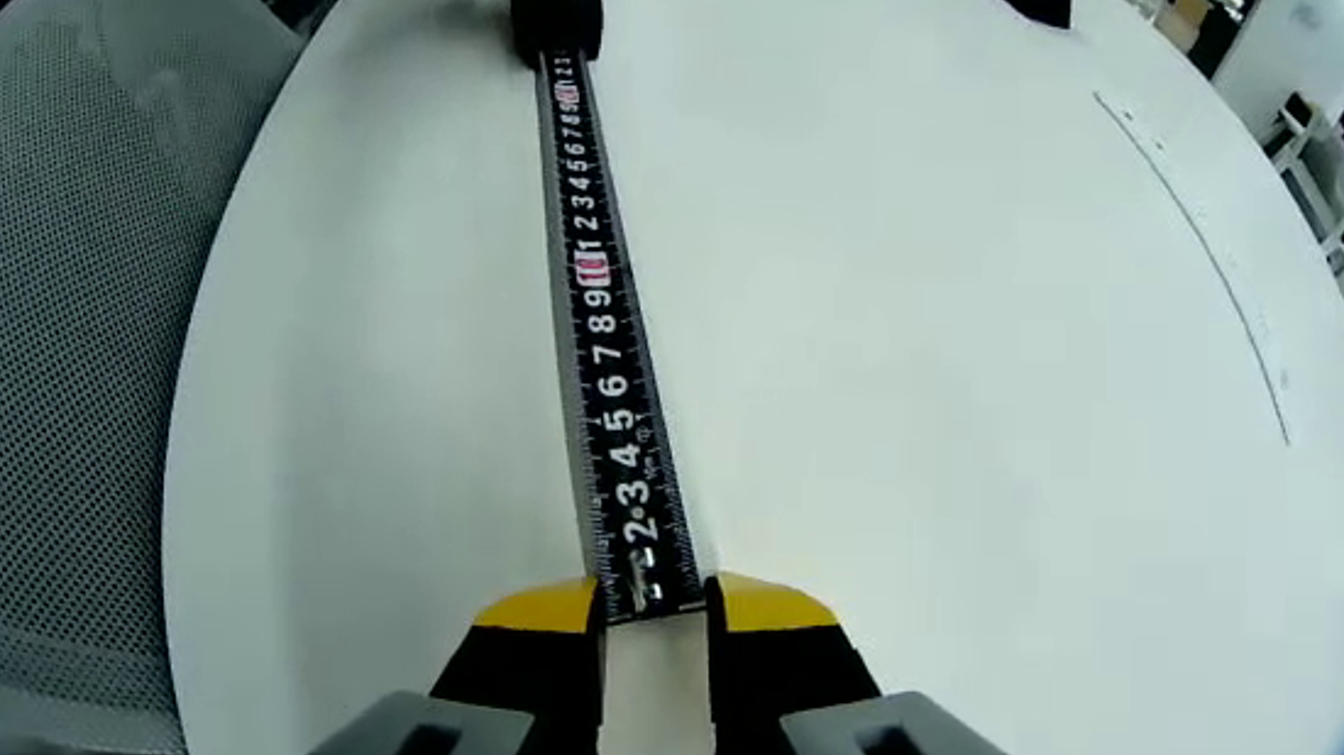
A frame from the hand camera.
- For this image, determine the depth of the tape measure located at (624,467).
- 130 millimetres.
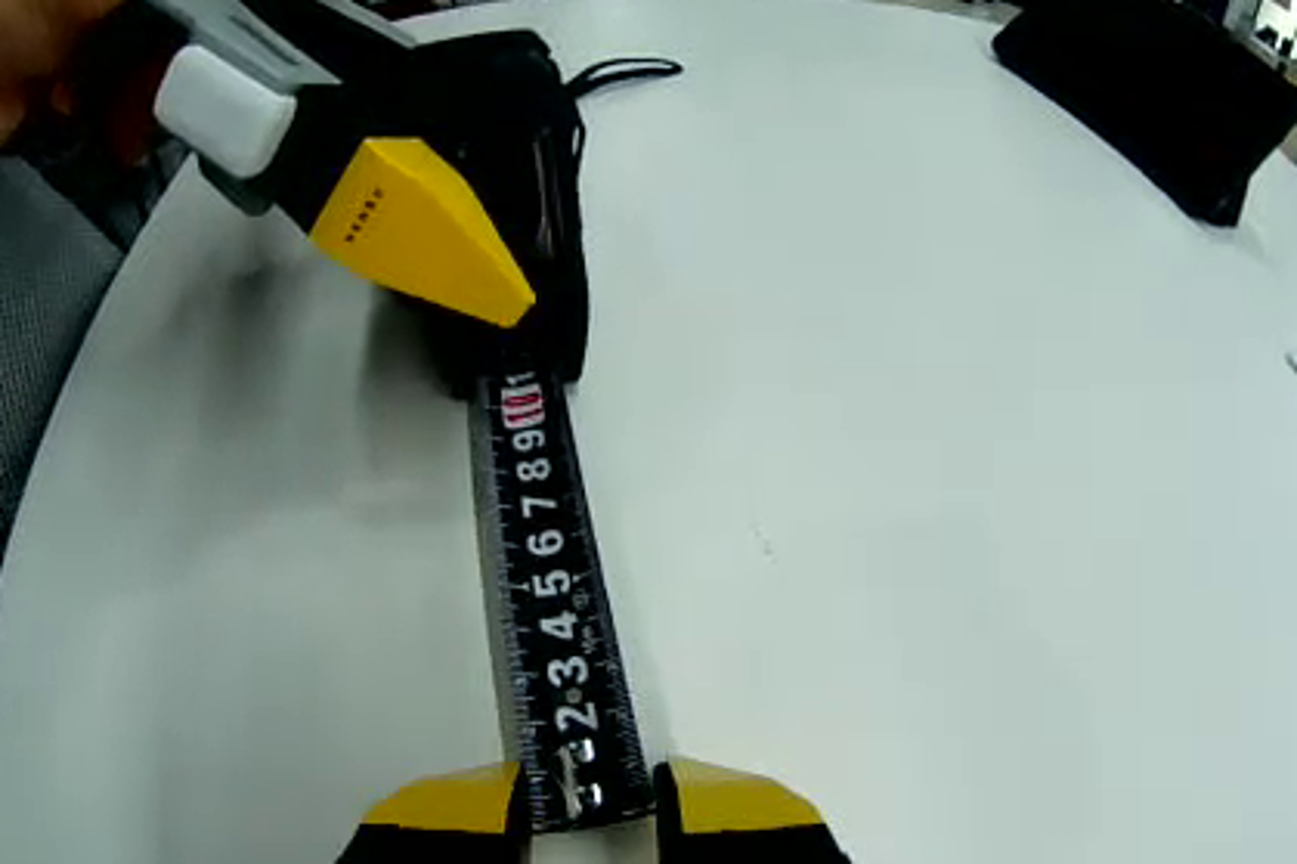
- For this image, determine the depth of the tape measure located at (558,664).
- 125 millimetres.
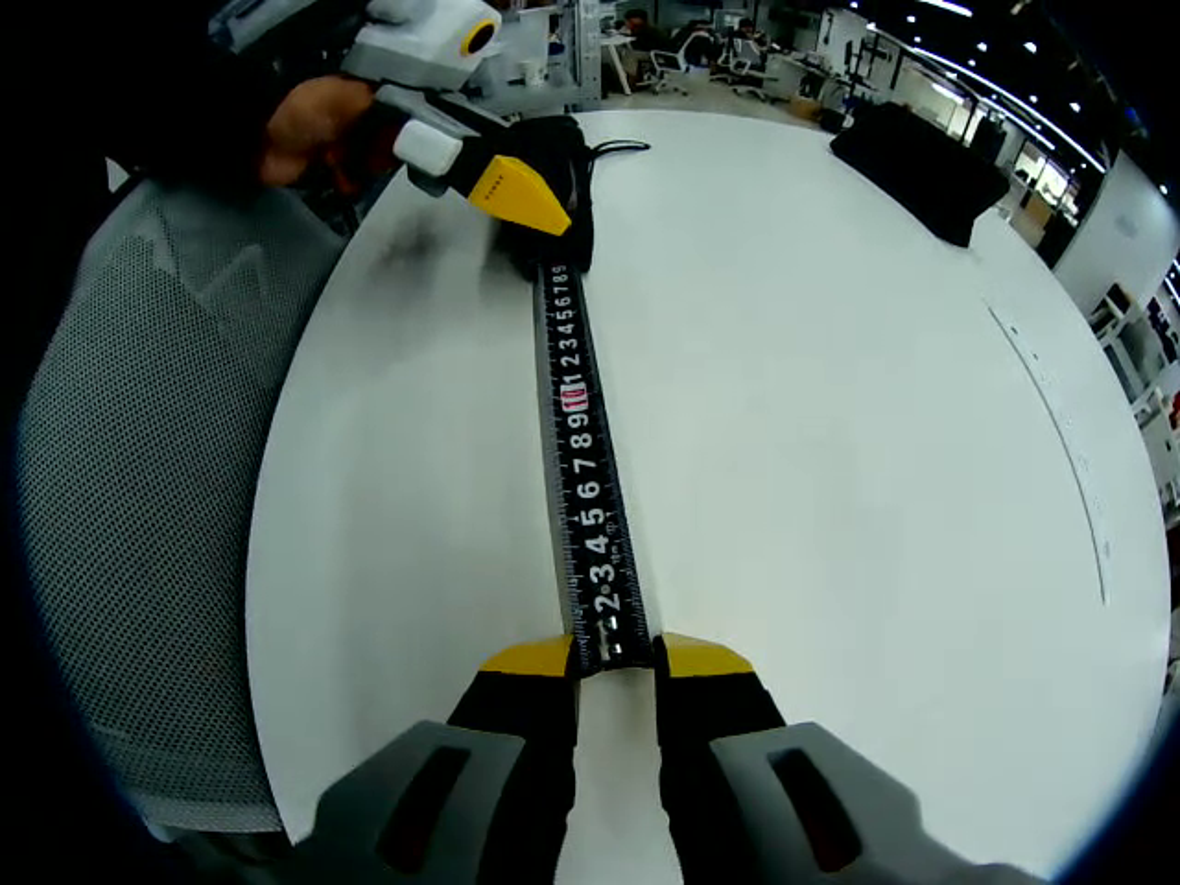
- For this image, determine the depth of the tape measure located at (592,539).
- 127 millimetres.
